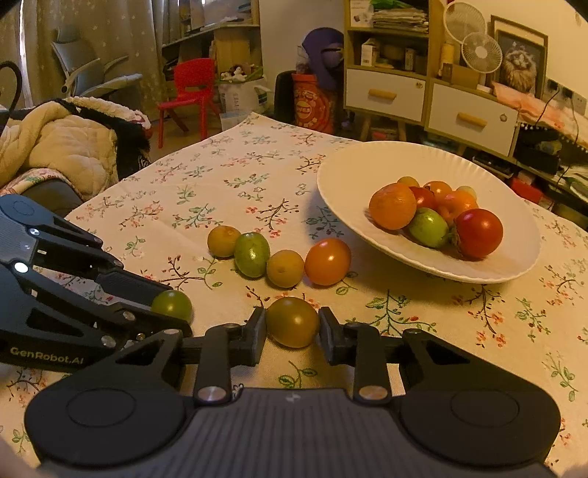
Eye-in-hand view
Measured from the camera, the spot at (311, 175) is 30.5 cm away.
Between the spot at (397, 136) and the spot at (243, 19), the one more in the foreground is the spot at (397, 136).
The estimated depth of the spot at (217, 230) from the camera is 20.9 cm.
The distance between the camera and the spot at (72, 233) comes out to 14.0 cm.
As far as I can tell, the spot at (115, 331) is 10.3 cm from the camera.
